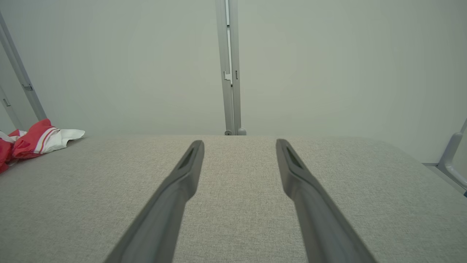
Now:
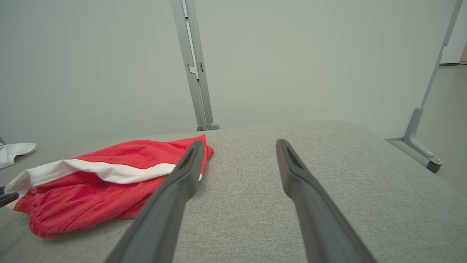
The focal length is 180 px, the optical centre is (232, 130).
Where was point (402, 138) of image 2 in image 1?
[436, 164]
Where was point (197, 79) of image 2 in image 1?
[231, 85]
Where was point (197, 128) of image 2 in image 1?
[225, 132]
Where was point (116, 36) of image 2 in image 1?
[162, 41]
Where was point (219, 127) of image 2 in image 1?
[245, 133]
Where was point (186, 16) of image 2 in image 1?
[227, 24]
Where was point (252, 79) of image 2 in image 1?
[284, 90]
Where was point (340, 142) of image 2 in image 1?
[375, 161]
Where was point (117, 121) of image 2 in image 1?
[153, 117]
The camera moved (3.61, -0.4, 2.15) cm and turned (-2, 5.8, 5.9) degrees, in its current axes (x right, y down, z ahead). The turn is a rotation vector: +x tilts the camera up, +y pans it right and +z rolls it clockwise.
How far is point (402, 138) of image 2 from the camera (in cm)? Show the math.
In image 1: (436, 164)
Lens distortion: too large to triangulate
Estimated depth ≈ 79.8 cm
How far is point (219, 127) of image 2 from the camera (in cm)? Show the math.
In image 1: (245, 133)
Lens distortion: small
Corrected for the turn = (245, 133) rotated by (2, -5.8, -5.9) degrees = (227, 126)
Shift in x = 227 - 219 = 8 px, too small to triangulate
Estimated depth ≈ 74.6 cm
